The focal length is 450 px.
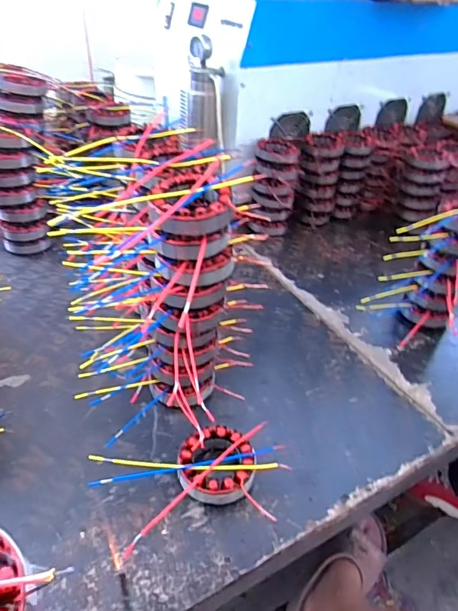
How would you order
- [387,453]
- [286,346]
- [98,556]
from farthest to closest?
[286,346]
[387,453]
[98,556]

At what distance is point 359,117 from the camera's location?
1.047 m

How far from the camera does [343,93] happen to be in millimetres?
988

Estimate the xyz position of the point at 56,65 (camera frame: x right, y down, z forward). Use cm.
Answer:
(-61.5, -85.7, 159.7)

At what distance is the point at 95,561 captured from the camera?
43.6 cm

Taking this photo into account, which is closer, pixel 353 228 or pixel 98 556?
pixel 98 556

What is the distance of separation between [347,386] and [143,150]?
422 millimetres

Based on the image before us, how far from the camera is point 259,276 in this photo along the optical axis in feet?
2.768

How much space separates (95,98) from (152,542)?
821 mm

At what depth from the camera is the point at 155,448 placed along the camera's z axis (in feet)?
1.783

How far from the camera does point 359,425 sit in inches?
23.06

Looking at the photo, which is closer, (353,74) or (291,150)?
(291,150)

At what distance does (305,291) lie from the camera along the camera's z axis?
820 mm

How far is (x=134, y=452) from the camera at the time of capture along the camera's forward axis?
535 millimetres

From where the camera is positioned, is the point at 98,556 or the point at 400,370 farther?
the point at 400,370

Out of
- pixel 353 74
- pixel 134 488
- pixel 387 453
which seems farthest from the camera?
pixel 353 74

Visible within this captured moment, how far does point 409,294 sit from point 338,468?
35.8cm

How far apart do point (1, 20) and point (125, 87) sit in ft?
2.209

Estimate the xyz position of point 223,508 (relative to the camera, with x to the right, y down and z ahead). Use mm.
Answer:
(-6, 220, 486)

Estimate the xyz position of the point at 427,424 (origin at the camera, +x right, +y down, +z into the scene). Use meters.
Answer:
(0.261, 0.156, 0.587)

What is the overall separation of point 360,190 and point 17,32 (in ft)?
4.477

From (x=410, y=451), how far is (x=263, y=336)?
26.8cm

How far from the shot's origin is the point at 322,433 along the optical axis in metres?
0.576
